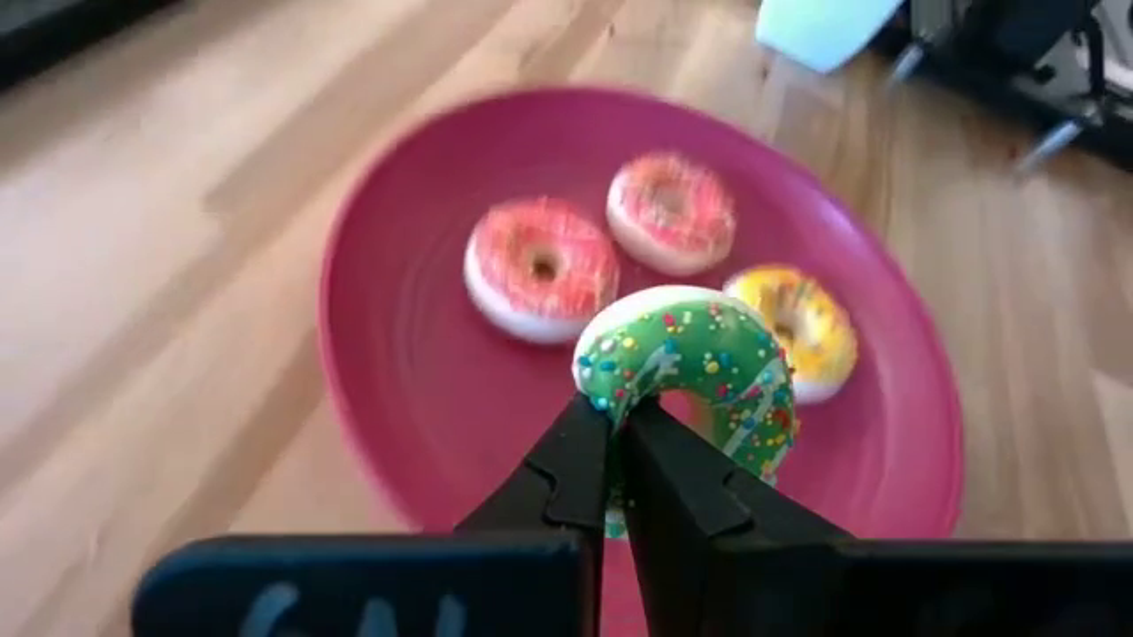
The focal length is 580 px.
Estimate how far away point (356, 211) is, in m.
0.167
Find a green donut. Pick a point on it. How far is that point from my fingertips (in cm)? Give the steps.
Where the fingertips would meet: pixel (624, 424), depth ≈ 11.0 cm
Green donut: pixel (696, 368), depth ≈ 10.3 cm
Ahead = object depth - fingertip depth = 10.3 - 11.0 = -0.7 cm
Right of the fingertips ≈ 1.2 cm
Down from the fingertips ≈ -1.1 cm
Distance = √(ahead² + right² + down²) = √((-0.7)² + 1.2² + (-1.1)²) = 1.8 cm
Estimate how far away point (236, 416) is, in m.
0.150
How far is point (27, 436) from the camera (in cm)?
13.5
